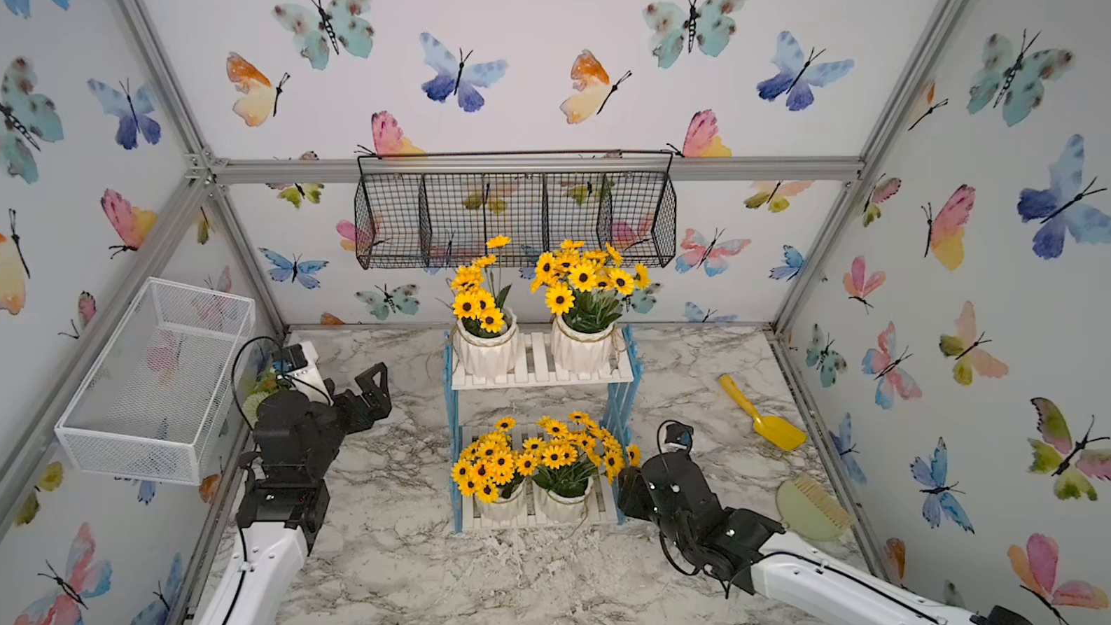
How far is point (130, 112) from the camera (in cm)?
80.0
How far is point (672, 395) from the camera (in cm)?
110.8
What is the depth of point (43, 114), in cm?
65.8
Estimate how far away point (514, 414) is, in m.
1.08
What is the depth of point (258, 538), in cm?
53.4
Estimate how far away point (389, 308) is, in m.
1.24
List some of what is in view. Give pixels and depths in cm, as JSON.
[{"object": "blue white two-tier shelf", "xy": [536, 443], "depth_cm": 82.6}, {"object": "yellow plastic scoop", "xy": [773, 426], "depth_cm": 105.8}]
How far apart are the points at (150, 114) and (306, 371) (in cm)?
53.7
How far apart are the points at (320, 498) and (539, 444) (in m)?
0.35
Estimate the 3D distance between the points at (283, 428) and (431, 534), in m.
0.43
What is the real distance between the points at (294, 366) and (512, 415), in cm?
51.3
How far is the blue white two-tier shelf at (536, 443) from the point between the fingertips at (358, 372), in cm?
29.3
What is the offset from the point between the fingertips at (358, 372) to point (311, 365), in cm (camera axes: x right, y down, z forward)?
-3.0, -0.8, -10.6
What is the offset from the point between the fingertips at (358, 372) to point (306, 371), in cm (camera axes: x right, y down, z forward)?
-3.7, -0.1, -10.6
